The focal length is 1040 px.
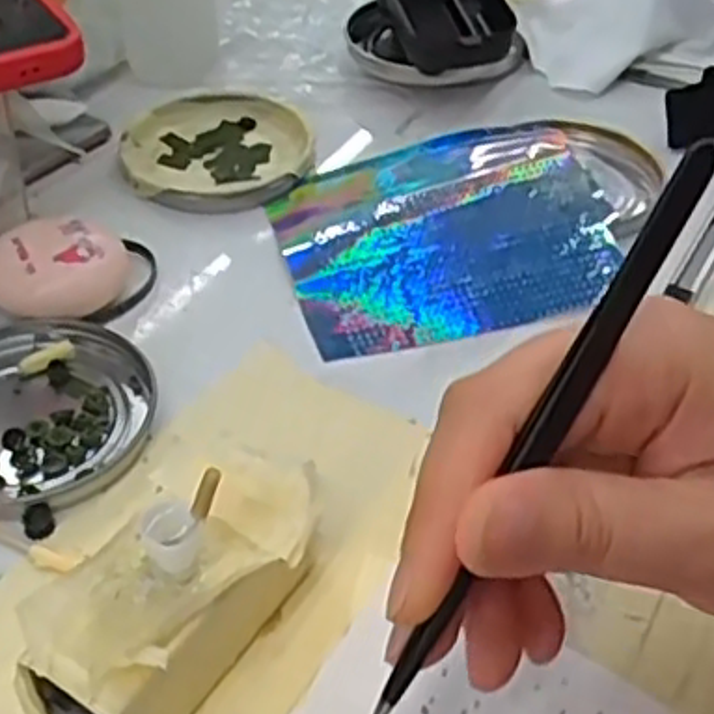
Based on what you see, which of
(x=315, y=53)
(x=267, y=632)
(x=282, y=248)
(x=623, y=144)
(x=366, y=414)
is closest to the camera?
(x=267, y=632)

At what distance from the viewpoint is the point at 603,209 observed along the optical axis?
40.8cm

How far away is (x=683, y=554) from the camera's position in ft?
0.651

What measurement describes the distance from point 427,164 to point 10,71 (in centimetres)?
16.9

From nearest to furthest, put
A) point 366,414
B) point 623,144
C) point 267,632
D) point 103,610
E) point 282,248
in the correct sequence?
1. point 103,610
2. point 267,632
3. point 366,414
4. point 282,248
5. point 623,144

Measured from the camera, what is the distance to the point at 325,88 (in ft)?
1.614

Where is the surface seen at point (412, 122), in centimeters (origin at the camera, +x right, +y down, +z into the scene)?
(2.6, -10.9, 48.3)

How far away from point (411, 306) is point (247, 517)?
13.5 cm

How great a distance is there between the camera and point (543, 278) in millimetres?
387

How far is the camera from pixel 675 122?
1.505 ft

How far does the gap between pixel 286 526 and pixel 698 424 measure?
10.8 cm

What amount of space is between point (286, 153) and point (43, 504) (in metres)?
0.208

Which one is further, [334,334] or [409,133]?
[409,133]

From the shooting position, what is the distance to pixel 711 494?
7.87 inches

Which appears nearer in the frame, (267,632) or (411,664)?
(411,664)

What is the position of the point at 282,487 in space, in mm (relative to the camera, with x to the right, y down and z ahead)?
(-20, 35, 277)

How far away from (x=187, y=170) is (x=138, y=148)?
0.107ft

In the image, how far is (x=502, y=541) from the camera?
186mm

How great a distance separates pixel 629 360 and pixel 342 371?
165mm

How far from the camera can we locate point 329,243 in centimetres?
40.2

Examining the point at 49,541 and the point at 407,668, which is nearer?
the point at 407,668

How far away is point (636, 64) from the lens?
0.510 metres

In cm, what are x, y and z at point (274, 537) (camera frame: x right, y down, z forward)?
(-2.0, 4.5, 26.2)
